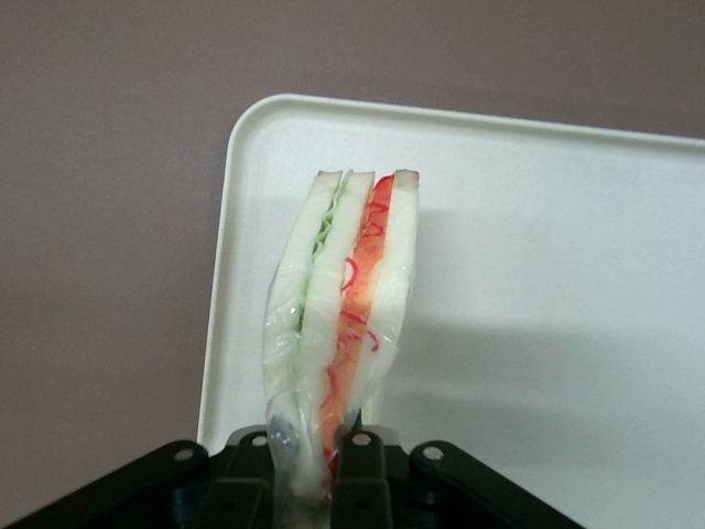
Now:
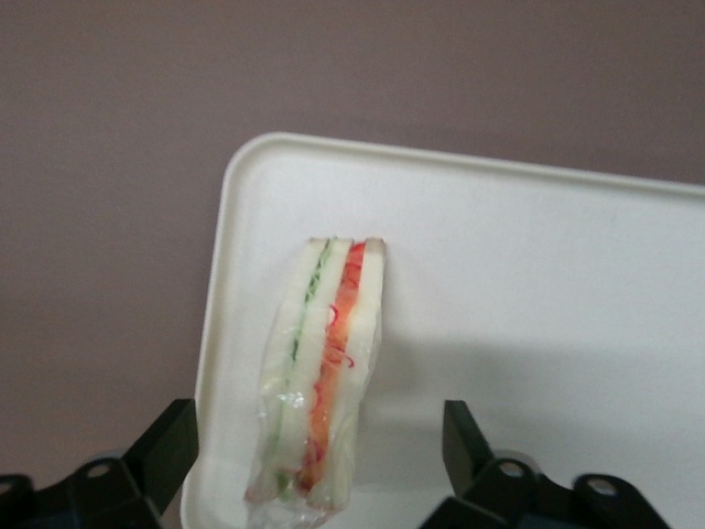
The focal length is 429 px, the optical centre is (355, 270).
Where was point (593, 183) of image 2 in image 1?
[614, 141]
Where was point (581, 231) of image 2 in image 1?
[601, 193]
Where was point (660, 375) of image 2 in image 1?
[683, 339]
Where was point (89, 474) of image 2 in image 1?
on the gripper
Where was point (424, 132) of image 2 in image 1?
[437, 91]
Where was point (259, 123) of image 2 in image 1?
[263, 85]
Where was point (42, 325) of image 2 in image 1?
[40, 303]
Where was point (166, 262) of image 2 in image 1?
[169, 234]
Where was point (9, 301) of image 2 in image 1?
[4, 278]
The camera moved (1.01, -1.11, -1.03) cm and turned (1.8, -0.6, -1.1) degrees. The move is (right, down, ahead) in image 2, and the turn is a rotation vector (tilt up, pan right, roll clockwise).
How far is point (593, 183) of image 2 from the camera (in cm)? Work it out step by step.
In image 1: (614, 141)
Lens distortion: small
Corrected for the turn = (614, 141) rotated by (-1.8, 0.6, 1.1) degrees = (620, 160)
Disparity in x = 620 − 593 = 27 px
Pixels from centre = 620 − 355 = 265 px
Depth = (focal length × move right − pixels from centre × move ahead) / disparity = (429 × 1.01 − 265 × (-1.03)) / 27 = (433.29 − (-272.95)) / 27 = 706.24 / 27 = 26.2 cm
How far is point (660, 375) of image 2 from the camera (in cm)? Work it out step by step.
In image 1: (683, 339)
Lens distortion: small
Corrected for the turn = (683, 339) rotated by (-1.8, 0.6, 1.1) degrees = (691, 360)
Disparity in x = 691 − 660 = 31 px
Pixels from centre = 691 − 355 = 336 px
Depth = (focal length × move right − pixels from centre × move ahead) / disparity = (429 × 1.01 − 336 × (-1.03)) / 31 = (433.29 − (-346.08)) / 31 = 779.37 / 31 = 25.1 cm
